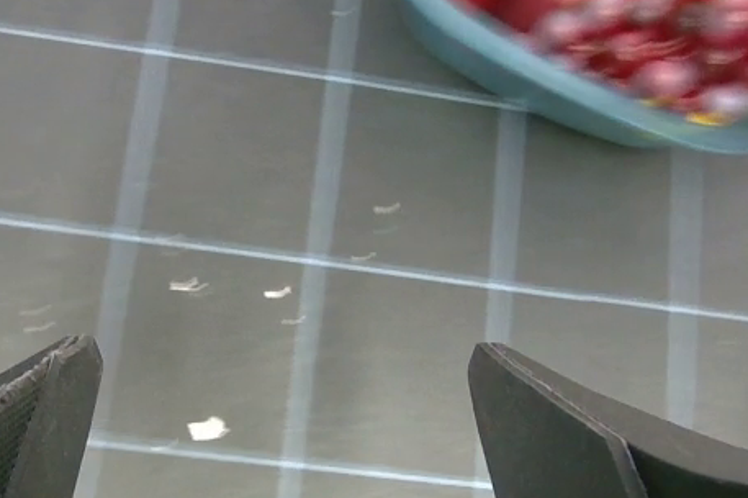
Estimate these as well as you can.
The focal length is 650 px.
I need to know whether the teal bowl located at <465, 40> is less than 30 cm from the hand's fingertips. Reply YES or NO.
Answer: YES.
